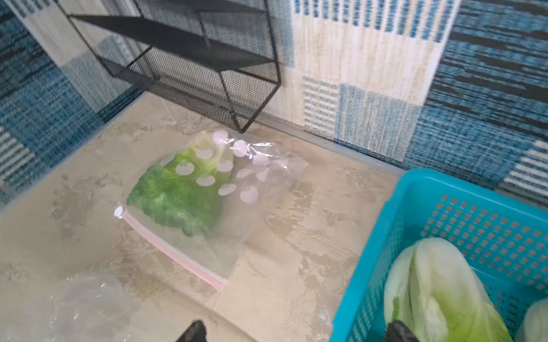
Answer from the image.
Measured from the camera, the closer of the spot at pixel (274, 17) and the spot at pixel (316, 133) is the spot at pixel (274, 17).
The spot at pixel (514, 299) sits 300 mm from the camera.
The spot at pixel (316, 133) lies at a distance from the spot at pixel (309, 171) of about 101 mm.
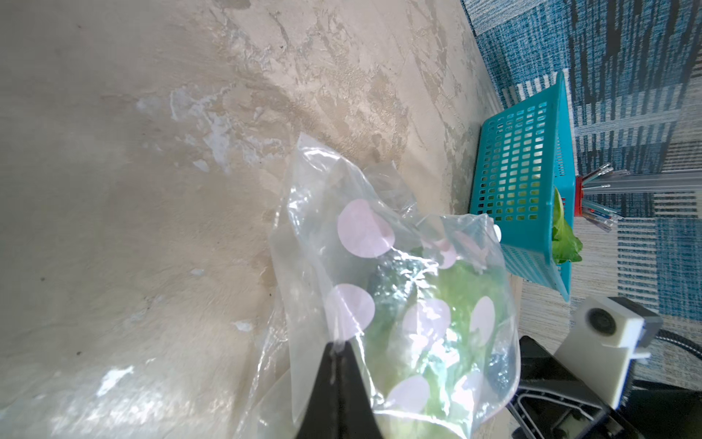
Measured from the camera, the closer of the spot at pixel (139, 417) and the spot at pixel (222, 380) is the spot at pixel (139, 417).
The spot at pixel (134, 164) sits 111 mm from the camera.
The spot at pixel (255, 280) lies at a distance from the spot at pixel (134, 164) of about 82 mm.
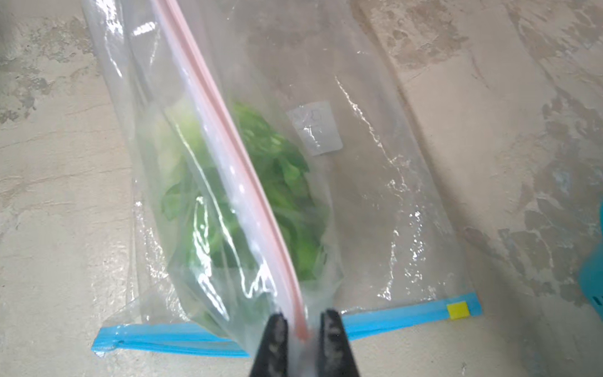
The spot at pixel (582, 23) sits 368 mm from the camera.
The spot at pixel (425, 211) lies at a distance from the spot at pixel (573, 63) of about 212 mm.
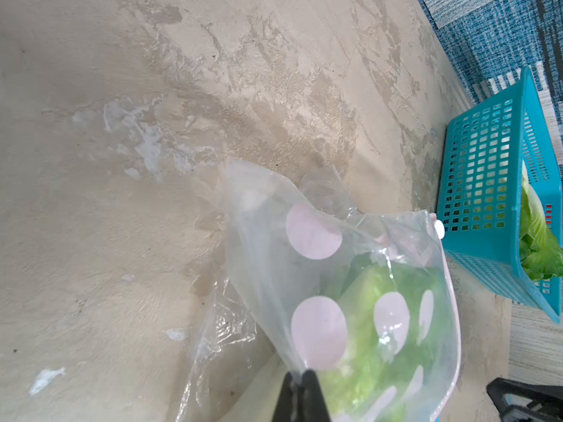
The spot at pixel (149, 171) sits 172 mm from the camera.
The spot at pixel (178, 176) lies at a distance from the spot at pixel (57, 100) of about 63 mm.
